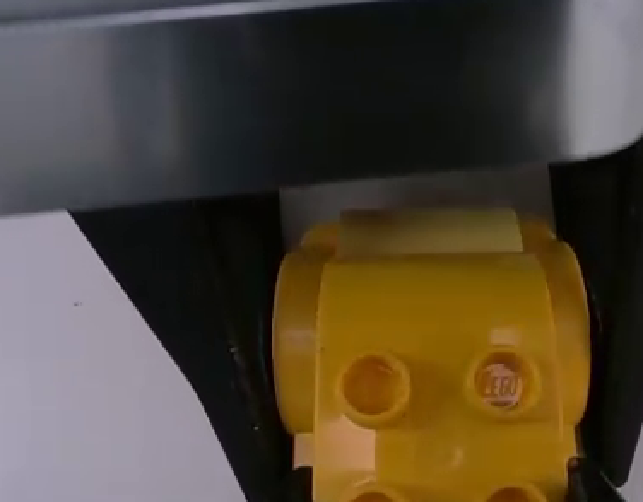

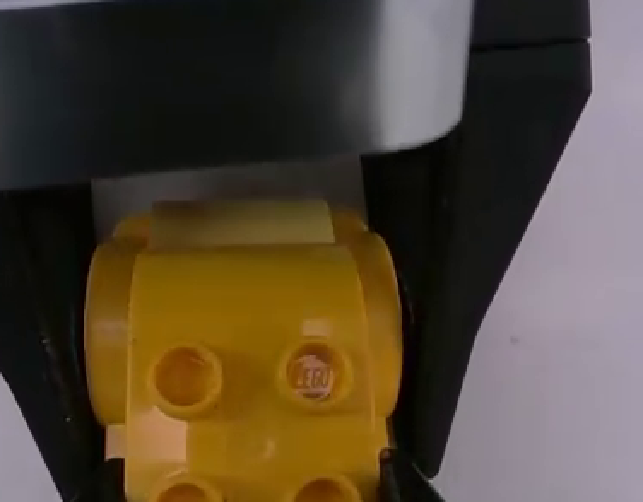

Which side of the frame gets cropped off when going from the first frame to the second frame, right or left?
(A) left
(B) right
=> A
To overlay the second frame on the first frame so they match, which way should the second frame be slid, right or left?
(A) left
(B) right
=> B
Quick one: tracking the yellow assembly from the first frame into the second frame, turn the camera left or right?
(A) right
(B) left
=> B
